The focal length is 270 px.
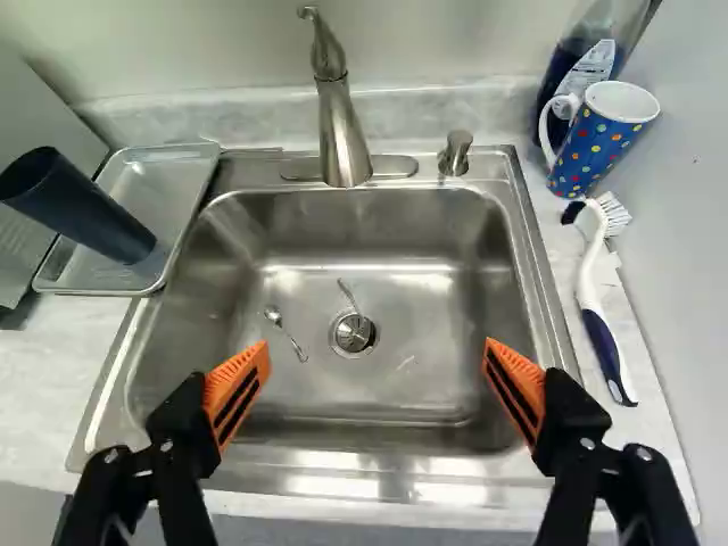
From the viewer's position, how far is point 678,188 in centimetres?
29.7

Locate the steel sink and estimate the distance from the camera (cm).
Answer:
[397, 257], 62.7 cm

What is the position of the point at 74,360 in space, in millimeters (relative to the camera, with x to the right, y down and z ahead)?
(-428, 109, 376)

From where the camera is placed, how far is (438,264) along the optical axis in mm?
621

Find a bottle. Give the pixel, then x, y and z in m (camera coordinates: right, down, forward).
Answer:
(582,61), at (0.272, -0.290, 0.343)

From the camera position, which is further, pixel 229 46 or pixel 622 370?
pixel 229 46

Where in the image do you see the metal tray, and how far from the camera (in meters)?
(171, 181), 0.524 meters

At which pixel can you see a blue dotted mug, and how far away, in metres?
(595, 142), 0.348 metres

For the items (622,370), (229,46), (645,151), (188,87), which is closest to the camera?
(622,370)

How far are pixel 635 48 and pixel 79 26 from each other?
82.2cm

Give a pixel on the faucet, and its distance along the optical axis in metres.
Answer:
(339, 130), 0.251 metres

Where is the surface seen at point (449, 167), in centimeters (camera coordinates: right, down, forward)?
(13.3, -20.4, 47.7)

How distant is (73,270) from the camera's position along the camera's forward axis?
0.443 metres

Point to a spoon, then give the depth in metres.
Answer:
[286, 332], 0.599 metres

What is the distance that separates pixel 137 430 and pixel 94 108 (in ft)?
1.932

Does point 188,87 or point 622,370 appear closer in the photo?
point 622,370

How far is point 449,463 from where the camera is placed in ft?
0.974

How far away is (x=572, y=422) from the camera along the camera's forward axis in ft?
0.349

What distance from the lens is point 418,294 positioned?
2.022ft

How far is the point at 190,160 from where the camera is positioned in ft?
1.770

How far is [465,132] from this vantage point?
0.444 m

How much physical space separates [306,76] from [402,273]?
419mm

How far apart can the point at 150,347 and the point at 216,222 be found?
0.789ft
